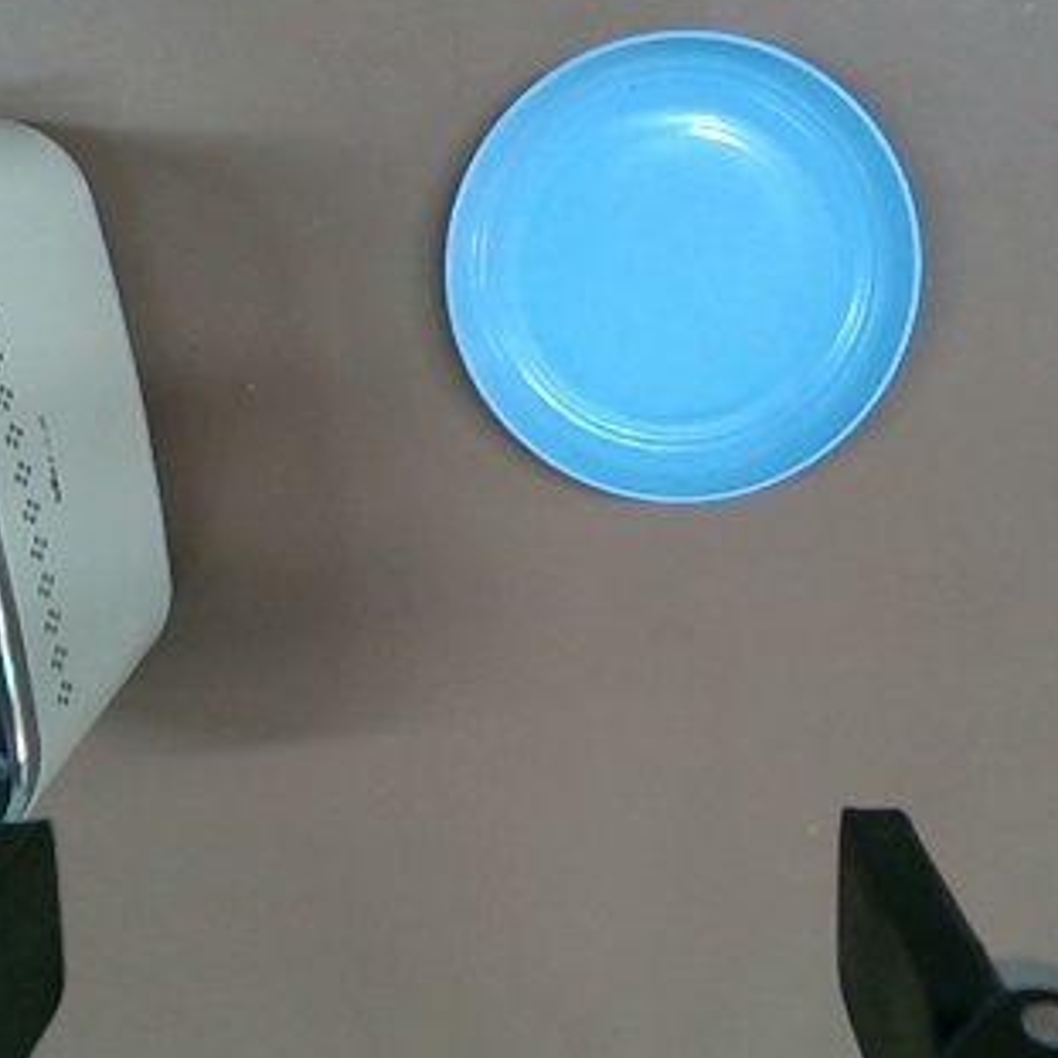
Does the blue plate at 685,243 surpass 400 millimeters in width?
no
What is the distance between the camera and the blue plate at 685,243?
0.565 meters
